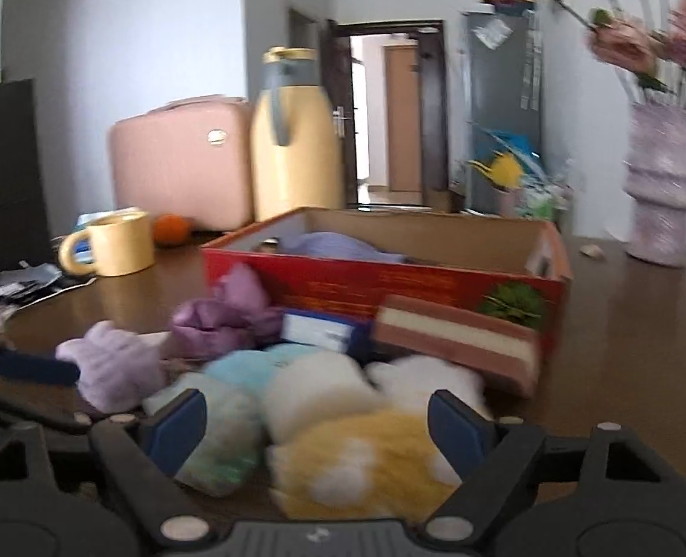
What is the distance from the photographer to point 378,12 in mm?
4310

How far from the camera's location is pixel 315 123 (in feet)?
2.147

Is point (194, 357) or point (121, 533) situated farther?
point (194, 357)

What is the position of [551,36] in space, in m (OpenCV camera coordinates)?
(1.276, -1.464, 2.232)

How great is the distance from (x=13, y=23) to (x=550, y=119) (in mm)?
4877

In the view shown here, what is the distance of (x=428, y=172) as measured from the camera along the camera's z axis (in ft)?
15.769

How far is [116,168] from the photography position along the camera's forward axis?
30.70 inches

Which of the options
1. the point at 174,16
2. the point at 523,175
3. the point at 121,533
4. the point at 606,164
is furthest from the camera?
the point at 174,16

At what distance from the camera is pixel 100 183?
3375 mm

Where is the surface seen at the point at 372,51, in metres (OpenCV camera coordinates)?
(0.369, -2.632, 4.757)

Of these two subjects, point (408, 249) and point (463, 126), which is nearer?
point (408, 249)

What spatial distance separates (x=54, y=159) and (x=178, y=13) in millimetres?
1834

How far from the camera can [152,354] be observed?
0.287 metres

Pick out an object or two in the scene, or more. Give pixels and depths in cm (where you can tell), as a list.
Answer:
- mint-green toy [221,435]: 20.8 cm
- red box [378,284]
- brown striped carton [457,338]: 26.3 cm
- yellow-and-white plush [366,465]: 17.2 cm

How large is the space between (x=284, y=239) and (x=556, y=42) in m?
2.438

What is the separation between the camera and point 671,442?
0.223 m

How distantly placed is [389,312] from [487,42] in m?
3.129

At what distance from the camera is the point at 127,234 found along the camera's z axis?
1.923ft
